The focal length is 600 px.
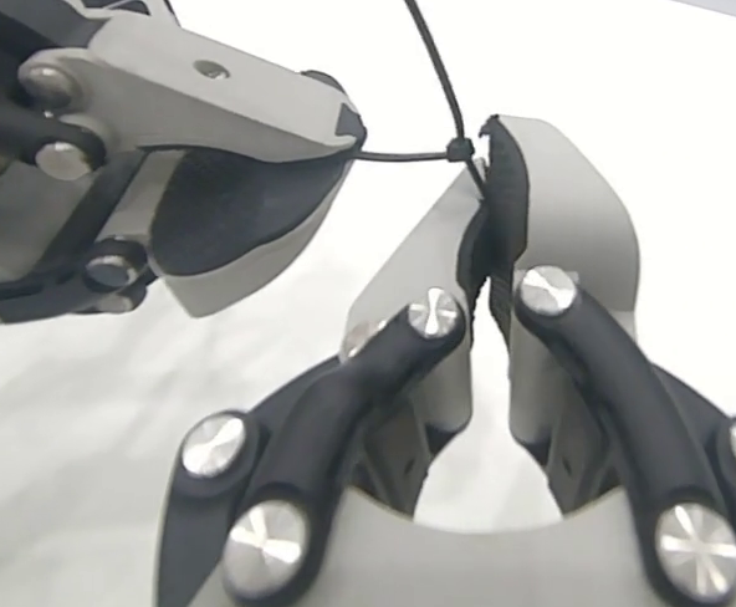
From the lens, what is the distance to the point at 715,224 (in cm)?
25.9

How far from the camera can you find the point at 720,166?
0.279 m

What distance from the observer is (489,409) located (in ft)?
0.766

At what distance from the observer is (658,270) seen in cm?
25.2

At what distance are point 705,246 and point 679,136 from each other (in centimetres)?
8.9

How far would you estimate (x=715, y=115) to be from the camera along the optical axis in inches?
11.91

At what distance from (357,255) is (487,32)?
239 mm

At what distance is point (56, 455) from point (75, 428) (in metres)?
0.010

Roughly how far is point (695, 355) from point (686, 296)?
3.0cm

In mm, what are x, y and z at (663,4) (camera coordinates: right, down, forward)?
(249, -249, 388)

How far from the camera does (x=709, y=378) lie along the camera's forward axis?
219 mm

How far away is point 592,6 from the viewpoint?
40.2 centimetres

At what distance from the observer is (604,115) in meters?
0.322

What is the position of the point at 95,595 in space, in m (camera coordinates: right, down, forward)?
(-0.079, 0.086, 0.229)

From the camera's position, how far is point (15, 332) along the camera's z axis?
0.306 m

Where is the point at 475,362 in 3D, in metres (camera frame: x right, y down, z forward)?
(0.050, 0.023, 0.247)
